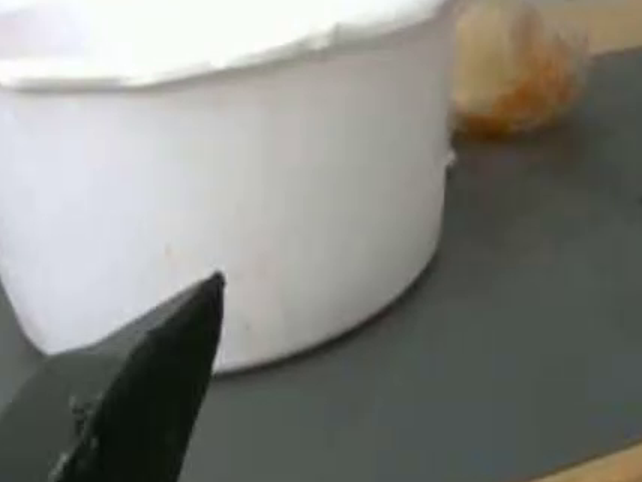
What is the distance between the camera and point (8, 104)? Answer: Estimated at 0.248 m.
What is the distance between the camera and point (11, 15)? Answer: Estimated at 0.384 m.
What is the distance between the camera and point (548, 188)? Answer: Estimated at 0.382 m.
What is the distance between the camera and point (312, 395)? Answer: Estimated at 0.261 m.
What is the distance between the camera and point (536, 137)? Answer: Estimated at 0.450 m.
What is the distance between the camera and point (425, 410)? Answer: Estimated at 0.245 m.
